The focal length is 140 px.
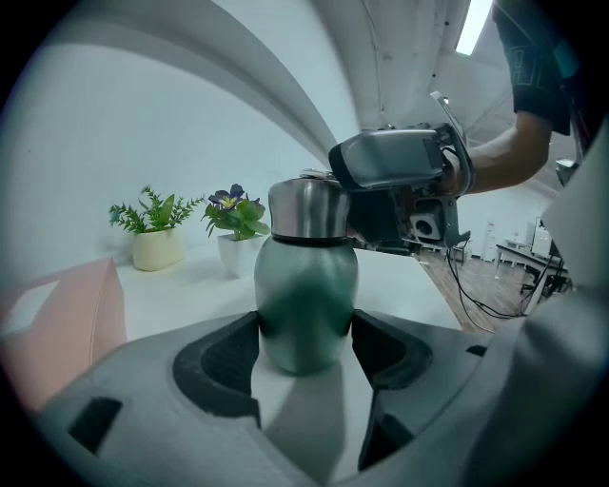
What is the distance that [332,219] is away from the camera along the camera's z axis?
0.218 ft

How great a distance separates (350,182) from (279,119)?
0.865 m

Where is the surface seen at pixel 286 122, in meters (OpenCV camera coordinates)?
(-0.099, -0.701, 0.685)

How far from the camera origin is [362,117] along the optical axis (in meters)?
2.481

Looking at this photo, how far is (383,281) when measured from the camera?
9.43 inches

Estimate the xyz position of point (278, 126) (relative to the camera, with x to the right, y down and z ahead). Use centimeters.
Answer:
(-13.6, -62.1, 63.1)

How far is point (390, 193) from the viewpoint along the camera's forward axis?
0.135 meters

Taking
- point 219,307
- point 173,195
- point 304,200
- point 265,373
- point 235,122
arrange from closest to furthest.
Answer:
1. point 304,200
2. point 265,373
3. point 219,307
4. point 173,195
5. point 235,122

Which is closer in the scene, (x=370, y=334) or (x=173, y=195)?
(x=370, y=334)

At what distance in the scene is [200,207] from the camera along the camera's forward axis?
1.294 feet

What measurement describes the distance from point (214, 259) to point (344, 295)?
338 mm

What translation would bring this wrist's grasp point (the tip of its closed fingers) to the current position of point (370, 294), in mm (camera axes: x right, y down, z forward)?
(93, 24, 90)

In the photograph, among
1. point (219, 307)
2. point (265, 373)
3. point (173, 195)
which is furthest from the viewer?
point (173, 195)

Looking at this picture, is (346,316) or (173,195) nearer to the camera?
(346,316)

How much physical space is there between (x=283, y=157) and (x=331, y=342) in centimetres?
85.5

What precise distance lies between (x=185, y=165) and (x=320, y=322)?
20.08 inches

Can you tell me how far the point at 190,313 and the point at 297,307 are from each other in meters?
0.162

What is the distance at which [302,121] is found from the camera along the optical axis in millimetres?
780

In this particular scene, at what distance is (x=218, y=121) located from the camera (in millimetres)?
361

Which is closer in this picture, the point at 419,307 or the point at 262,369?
the point at 262,369

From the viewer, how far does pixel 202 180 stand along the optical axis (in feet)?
1.245

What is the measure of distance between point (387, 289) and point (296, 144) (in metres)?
0.949

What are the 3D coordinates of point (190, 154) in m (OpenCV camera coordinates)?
(-0.338, -0.266, 0.323)

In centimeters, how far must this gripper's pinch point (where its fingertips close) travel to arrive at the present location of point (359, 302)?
10.3

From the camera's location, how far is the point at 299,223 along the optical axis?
0.212 feet

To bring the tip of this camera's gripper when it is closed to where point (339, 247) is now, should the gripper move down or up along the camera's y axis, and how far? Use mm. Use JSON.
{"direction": "up", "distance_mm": 51}

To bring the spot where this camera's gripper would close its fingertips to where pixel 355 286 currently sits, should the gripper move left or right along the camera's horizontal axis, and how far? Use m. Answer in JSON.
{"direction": "right", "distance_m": 0.020}
